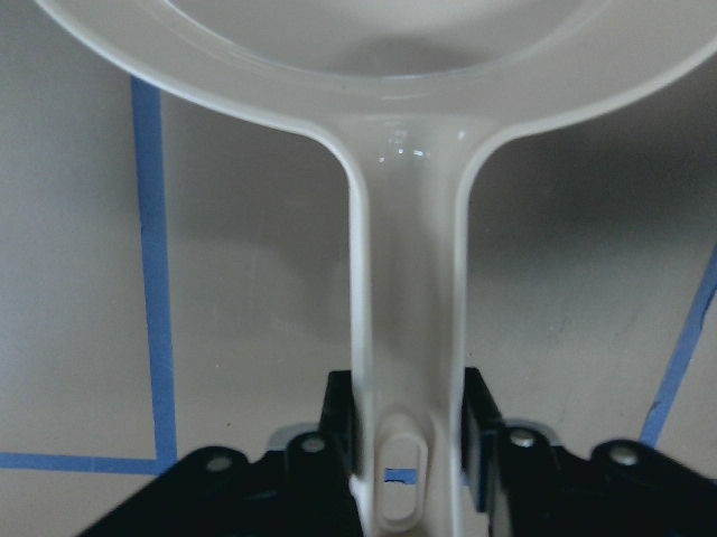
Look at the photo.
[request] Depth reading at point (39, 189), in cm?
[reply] roughly 19.8 centimetres
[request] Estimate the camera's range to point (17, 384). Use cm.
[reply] roughly 23.0 centimetres
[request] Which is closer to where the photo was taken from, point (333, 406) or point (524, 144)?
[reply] point (333, 406)
